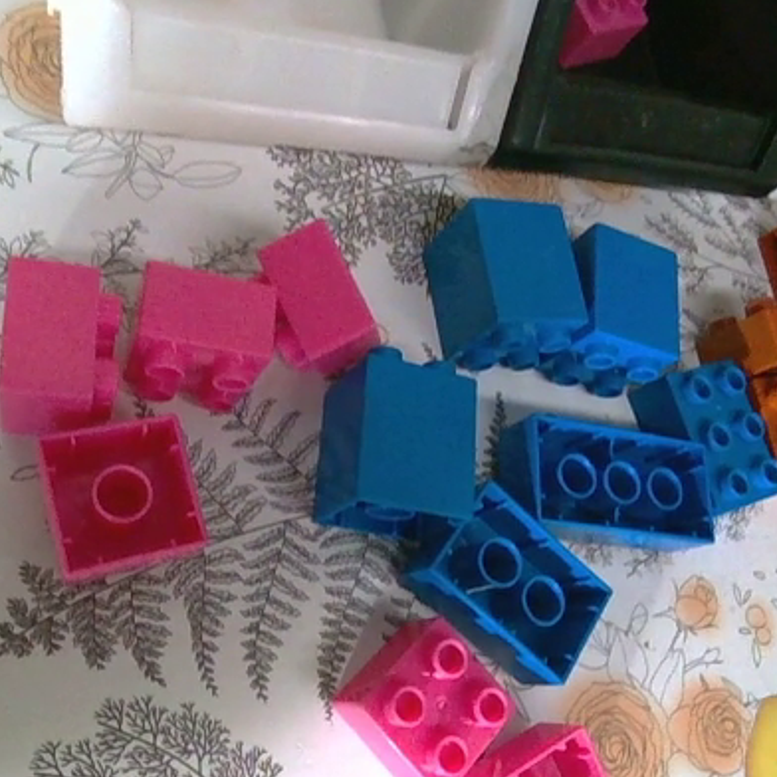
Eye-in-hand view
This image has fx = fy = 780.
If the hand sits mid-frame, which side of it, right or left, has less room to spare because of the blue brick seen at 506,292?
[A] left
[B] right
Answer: B
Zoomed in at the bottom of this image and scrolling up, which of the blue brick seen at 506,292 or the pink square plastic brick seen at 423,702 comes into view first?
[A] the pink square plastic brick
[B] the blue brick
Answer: A
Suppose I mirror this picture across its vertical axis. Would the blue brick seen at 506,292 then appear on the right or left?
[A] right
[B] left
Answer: B
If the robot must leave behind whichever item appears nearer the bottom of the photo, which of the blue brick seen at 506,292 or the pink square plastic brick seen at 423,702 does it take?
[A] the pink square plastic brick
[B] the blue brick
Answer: B
